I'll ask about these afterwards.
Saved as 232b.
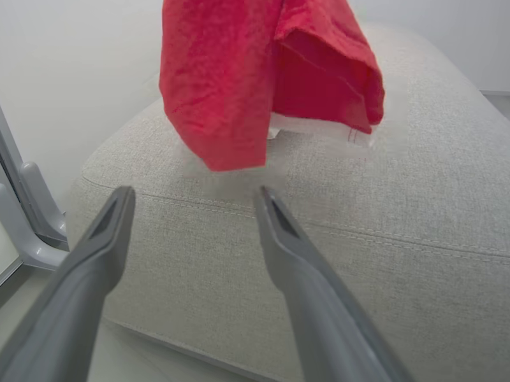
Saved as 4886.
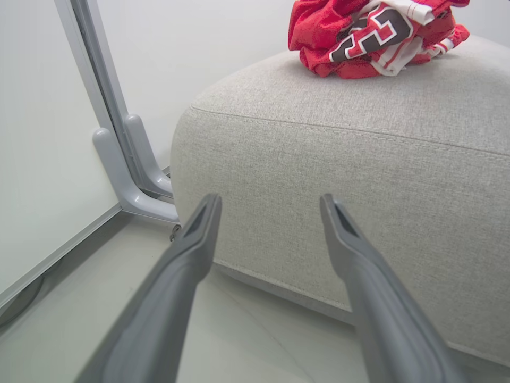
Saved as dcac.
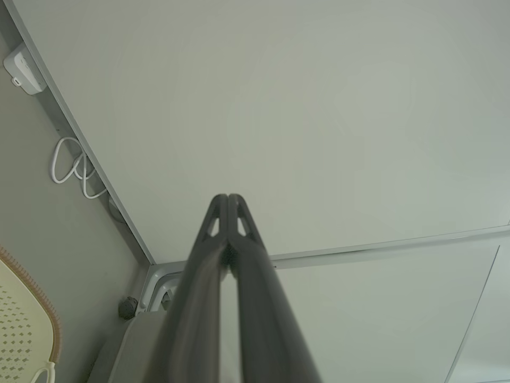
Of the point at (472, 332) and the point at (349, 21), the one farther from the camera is the point at (472, 332).
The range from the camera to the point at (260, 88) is 590 mm.
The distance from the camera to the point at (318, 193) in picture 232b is 295 mm.
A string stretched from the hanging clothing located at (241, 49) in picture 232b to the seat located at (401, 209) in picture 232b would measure 188 mm.
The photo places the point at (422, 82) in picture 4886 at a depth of 247 mm.
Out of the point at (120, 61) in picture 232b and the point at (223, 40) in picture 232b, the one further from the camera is the point at (120, 61) in picture 232b.
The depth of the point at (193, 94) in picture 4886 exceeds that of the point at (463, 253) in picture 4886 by 520 mm.
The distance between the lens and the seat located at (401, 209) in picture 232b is 282 mm.
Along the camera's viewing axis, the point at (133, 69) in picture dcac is 552 mm out.
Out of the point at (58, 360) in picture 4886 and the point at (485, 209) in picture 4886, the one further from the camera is the point at (58, 360) in picture 4886.
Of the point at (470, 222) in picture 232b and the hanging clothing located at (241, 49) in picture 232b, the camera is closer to the hanging clothing located at (241, 49) in picture 232b.
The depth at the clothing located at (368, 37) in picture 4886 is 232 mm.
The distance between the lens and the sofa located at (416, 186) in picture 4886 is 204 mm.
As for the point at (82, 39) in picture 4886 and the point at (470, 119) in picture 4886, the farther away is the point at (82, 39) in picture 4886.
